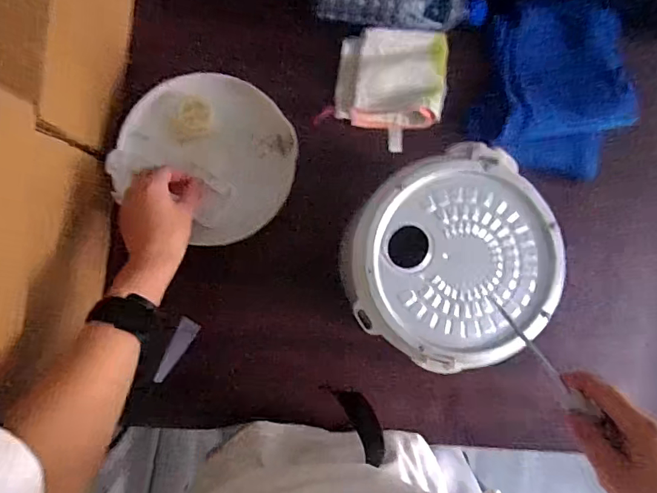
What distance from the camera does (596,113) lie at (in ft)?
2.071

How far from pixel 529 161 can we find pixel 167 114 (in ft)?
1.564

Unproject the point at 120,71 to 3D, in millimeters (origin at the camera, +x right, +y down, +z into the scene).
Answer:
(-265, -223, 610)

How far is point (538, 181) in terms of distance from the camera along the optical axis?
2.187ft

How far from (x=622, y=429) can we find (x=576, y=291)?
36.7 cm

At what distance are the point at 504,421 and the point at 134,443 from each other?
1.502ft

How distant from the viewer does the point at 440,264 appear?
0.457 m

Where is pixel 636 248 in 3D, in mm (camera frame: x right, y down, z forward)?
(433, 3, 671)

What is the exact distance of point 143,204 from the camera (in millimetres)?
471

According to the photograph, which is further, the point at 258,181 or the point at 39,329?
the point at 258,181

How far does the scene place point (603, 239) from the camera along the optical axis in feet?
2.232

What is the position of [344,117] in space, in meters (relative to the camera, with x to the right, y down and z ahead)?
(0.022, -0.172, 0.634)

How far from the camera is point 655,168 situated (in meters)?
0.657

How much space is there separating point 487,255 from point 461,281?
1.38 inches

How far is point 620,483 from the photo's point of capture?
0.343 metres

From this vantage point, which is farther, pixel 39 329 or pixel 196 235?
pixel 196 235

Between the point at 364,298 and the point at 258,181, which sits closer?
the point at 364,298

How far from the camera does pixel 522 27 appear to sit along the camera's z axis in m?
0.635

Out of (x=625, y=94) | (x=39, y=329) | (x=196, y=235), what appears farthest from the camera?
(x=625, y=94)

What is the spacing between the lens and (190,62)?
644mm

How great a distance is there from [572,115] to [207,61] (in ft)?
1.622

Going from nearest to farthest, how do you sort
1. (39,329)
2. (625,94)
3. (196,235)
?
1. (39,329)
2. (196,235)
3. (625,94)

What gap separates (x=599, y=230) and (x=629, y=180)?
3.10 inches
